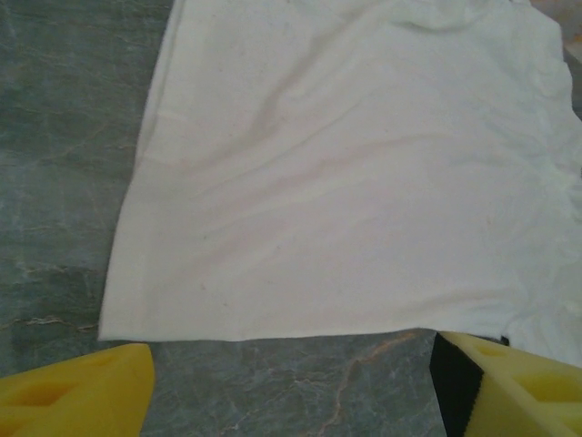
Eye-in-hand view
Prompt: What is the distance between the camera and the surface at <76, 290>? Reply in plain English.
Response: I'd estimate 19.2 cm.

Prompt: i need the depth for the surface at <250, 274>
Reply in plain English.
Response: That's 24.6 cm.

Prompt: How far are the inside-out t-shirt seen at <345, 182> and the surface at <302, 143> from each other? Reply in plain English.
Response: My estimate is 5.0 cm.

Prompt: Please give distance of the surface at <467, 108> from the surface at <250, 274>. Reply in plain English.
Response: I get 34.4 cm.

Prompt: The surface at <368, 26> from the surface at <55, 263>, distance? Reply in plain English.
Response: Around 33.9 cm.

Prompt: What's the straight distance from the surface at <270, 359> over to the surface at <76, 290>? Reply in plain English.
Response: Approximately 12.8 cm.

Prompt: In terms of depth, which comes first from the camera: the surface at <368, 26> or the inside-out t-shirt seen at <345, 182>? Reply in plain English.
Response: The inside-out t-shirt seen at <345, 182> is nearer.

